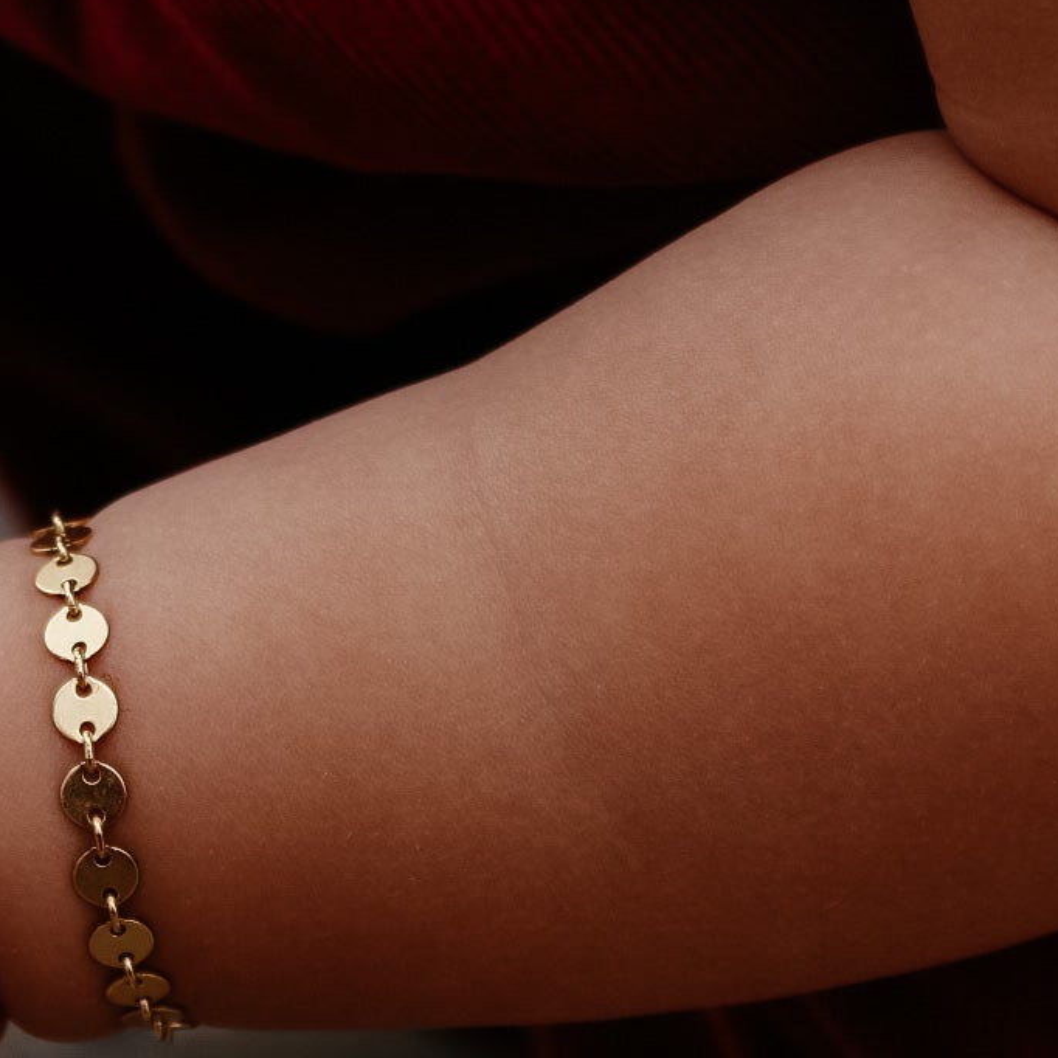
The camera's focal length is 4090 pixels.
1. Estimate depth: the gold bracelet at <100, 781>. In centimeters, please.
30.4
